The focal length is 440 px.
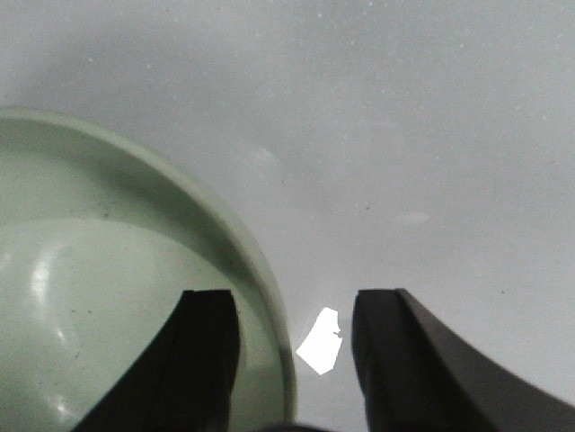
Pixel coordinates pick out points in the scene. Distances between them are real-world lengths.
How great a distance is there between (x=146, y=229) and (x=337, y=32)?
0.311 feet

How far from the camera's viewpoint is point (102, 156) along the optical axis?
0.15 m

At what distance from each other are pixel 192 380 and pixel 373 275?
92 millimetres

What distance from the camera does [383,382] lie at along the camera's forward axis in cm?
8.2

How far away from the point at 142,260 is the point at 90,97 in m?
0.06

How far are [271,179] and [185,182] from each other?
0.03 metres

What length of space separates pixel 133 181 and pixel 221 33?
59 mm

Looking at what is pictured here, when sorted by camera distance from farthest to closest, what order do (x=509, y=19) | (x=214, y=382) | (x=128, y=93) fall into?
(x=128, y=93) > (x=509, y=19) > (x=214, y=382)

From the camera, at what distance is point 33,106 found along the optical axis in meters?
0.17

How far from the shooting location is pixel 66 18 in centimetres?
16.0

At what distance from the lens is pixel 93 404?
0.17m

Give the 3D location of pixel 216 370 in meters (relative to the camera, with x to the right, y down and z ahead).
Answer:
(-0.013, 0.031, 0.084)

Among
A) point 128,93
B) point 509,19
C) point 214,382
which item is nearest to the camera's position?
point 214,382

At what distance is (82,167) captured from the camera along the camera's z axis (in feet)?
0.49

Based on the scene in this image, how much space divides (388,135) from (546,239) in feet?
0.21

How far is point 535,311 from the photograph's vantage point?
0.15m

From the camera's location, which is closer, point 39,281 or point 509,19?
point 509,19

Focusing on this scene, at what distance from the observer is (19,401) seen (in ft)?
0.52

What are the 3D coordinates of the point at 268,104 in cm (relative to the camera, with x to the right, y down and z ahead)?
(-0.6, -3.5, 15.5)

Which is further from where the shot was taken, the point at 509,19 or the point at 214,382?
the point at 509,19

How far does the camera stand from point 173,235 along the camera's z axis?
15.8 cm

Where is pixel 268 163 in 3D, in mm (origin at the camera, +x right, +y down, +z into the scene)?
(-6, -15, 158)
